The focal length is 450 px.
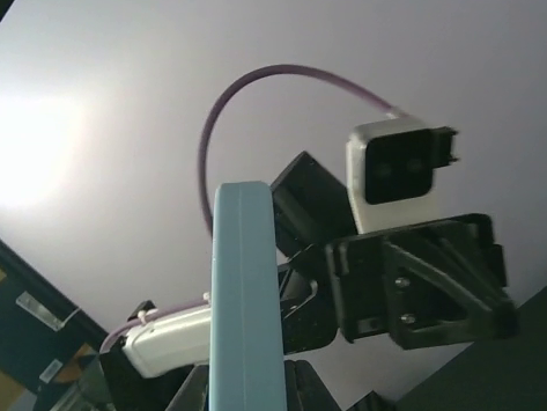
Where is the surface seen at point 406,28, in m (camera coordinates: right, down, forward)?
(0.202, -0.271, 0.721)

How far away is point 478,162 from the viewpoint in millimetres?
765

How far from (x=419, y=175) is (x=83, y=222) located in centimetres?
68.3

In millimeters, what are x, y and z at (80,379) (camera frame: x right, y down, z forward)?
(-405, 364, 901)

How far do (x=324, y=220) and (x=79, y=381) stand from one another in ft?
2.64

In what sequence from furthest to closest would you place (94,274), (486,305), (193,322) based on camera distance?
(94,274)
(193,322)
(486,305)

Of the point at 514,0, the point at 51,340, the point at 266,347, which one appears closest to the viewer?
the point at 266,347

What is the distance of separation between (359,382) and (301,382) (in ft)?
2.83

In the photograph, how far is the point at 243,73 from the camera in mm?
736

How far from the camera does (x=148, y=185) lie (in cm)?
77.9

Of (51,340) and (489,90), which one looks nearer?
(489,90)

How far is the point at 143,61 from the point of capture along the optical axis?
0.73 m

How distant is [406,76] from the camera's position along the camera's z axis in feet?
2.42

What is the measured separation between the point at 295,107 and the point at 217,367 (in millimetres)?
700

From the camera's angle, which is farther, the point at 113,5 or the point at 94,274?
the point at 94,274

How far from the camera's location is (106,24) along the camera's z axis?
72.3 cm

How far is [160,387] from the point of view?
1.626ft

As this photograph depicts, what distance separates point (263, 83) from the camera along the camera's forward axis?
739 mm

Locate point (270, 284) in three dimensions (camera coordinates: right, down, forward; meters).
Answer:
(-0.001, 0.015, 0.085)

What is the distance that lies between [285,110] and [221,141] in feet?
0.38

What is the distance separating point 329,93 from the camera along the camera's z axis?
2.434ft

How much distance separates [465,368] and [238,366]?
0.76 meters

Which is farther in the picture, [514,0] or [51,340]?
[51,340]
